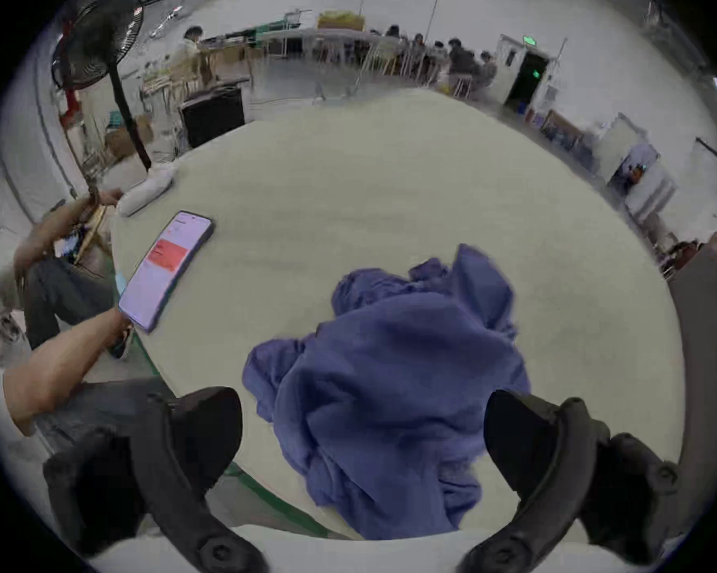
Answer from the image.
| distance from camera to the spot at pixel [524, 138] | 30 inches |
| nearest to cam (the spot at pixel [524, 307]|the spot at pixel [532, 223]) | the spot at pixel [524, 307] |
| the spot at pixel [490, 151] depth (from camera) | 20 inches |
